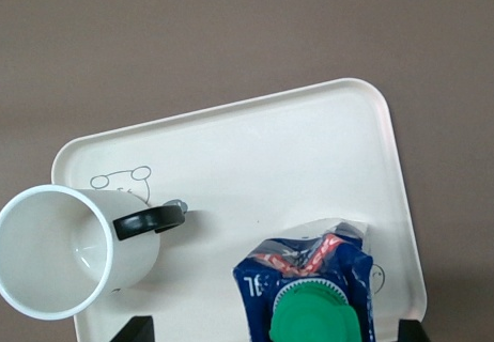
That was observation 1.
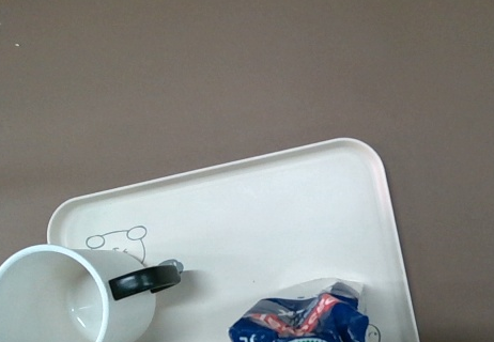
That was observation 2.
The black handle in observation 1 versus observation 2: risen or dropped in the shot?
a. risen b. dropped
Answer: a. risen
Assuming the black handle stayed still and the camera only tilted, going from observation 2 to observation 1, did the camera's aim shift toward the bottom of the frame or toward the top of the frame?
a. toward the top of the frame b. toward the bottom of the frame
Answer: b. toward the bottom of the frame
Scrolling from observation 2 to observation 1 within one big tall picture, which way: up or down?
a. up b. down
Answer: b. down
